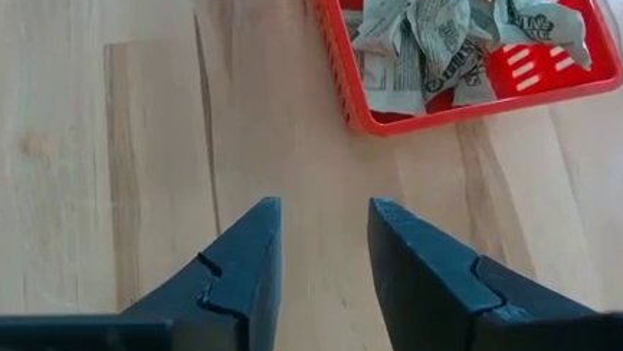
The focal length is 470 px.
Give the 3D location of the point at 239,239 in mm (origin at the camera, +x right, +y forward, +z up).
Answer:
(-13, 83, -11)

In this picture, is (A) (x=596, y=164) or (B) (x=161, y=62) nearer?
(B) (x=161, y=62)

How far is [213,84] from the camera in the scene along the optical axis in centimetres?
21.8

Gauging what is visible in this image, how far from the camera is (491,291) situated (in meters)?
0.07

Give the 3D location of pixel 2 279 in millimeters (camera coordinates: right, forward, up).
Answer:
(-126, 187, -42)

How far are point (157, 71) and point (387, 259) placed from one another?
164 millimetres

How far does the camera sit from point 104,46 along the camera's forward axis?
212 millimetres

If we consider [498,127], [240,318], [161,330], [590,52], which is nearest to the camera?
[161,330]

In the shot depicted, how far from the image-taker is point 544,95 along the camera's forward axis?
18.0 cm

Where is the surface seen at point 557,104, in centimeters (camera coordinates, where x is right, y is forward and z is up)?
(12.8, 24.7, 3.7)

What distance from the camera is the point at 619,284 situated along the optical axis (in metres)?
0.23

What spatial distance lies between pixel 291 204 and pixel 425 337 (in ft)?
0.46

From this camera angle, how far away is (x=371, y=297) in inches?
8.35

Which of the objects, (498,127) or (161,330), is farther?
(498,127)

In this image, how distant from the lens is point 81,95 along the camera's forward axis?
20.6 cm

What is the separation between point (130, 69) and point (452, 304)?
0.19 m

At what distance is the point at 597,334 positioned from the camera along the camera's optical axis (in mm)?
40

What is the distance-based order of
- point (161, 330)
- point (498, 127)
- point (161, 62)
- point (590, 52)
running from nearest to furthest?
point (161, 330) → point (590, 52) → point (161, 62) → point (498, 127)

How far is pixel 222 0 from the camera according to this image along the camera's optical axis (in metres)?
0.23

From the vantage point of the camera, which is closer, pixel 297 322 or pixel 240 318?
pixel 240 318

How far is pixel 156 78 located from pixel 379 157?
4.37 inches

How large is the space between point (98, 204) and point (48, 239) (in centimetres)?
2.4

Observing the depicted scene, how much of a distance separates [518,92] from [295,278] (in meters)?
0.14
